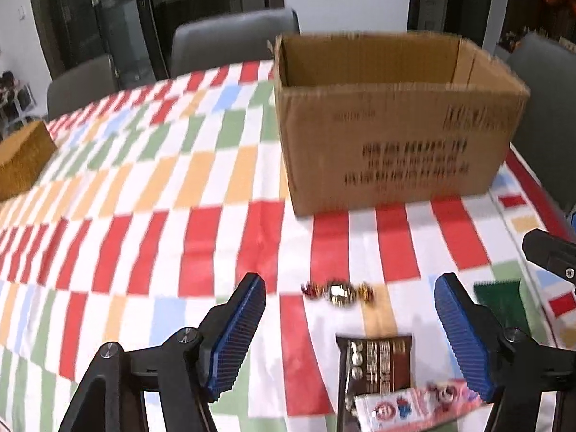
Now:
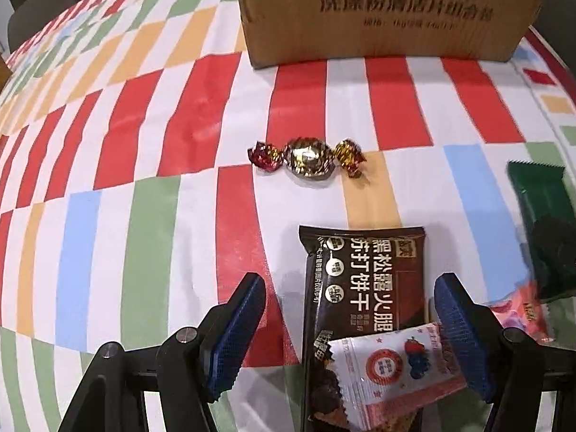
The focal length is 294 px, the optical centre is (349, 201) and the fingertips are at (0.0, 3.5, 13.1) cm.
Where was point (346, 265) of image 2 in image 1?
[363, 357]
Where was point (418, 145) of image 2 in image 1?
[411, 277]
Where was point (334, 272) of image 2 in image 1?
[357, 361]
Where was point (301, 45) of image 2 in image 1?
[330, 203]
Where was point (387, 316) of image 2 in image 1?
[387, 384]
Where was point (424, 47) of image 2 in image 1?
[419, 196]
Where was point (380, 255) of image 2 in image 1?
[383, 350]
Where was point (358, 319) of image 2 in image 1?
[371, 387]
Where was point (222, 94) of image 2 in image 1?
[275, 237]
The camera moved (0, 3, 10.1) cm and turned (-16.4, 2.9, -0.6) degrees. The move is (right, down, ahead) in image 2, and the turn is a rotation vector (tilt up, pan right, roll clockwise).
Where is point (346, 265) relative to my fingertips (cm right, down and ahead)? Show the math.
Same point in image 1: (363, 357)
Lens distortion: too large to triangulate
Estimated depth ≈ 12.7 cm
Right of the camera = (x − centre x) × depth / focal length = (346 − 349) × 12.7 / 294 = -0.1 cm
Down from the camera = (y − centre y) × depth / focal length = (265 − 201) × 12.7 / 294 = 2.8 cm
From the fingertips = (right, down, depth) − fingertips = (-0.1, 2.8, 12.7) − (0.0, 3.5, 13.1) = (-0.1, -0.7, -0.4) cm
Between the fingers? yes
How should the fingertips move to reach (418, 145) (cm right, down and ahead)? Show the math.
Same point in image 1: (411, 277)
Lens distortion: too large to triangulate
Estimated depth ≈ 17.8 cm
Right of the camera ≈ 4.3 cm
Down from the camera ≈ -3.6 cm
From the fingertips = (right, down, depth) − fingertips = (4.3, -3.6, 17.8) − (0.0, 3.5, 13.1) = (4.3, -7.1, 4.7) cm
Between the fingers? no
